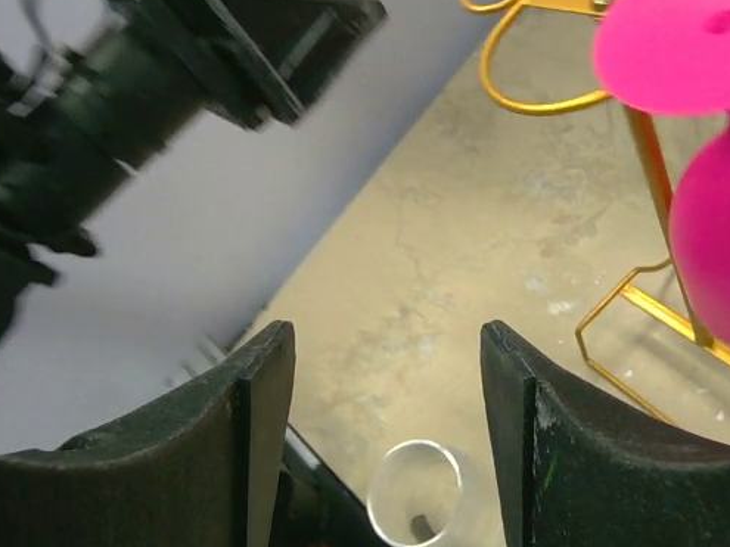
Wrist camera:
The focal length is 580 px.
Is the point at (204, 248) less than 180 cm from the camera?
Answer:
Yes.
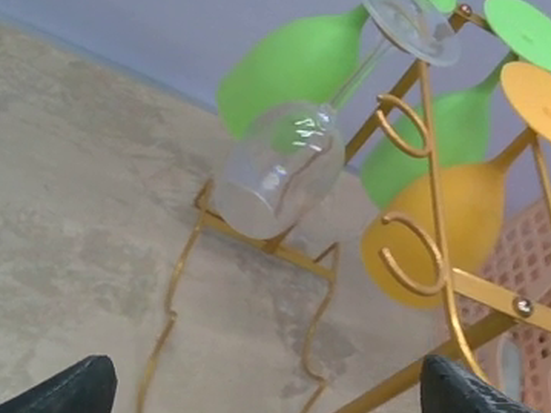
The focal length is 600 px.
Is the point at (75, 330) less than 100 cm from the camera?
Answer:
Yes.
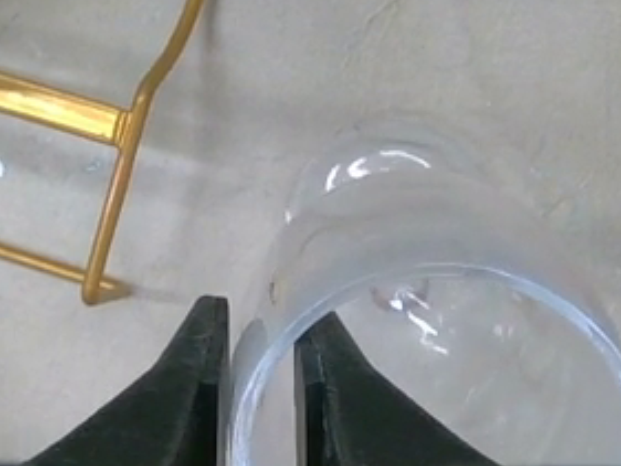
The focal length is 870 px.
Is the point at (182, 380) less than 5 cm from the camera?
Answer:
No.
